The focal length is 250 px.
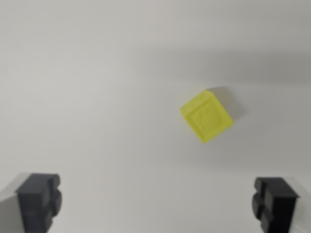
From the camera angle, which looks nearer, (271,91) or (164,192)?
(271,91)

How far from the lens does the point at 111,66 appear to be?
15.19 inches

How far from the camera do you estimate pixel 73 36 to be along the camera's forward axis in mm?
376

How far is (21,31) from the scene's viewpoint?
1.232ft

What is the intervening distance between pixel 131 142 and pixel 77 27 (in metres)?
0.20

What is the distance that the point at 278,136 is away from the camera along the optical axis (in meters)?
0.41

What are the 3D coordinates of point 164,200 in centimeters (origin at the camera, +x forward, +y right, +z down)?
(43.4, 0.8, 14.7)

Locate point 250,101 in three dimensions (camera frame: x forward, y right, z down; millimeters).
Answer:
(396, 147, -26)

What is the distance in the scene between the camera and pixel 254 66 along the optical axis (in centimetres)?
38.5

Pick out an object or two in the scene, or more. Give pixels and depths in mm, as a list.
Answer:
- small yellow cube [207,116]: 354 mm

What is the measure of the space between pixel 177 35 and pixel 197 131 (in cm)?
14.8

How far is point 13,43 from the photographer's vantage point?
14.92 inches

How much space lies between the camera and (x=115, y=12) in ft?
1.21

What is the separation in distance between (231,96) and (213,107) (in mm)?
62

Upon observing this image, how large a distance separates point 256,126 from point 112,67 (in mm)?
251

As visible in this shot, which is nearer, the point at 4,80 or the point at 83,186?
the point at 4,80

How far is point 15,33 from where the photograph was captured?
37.6cm

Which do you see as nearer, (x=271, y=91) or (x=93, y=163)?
(x=271, y=91)
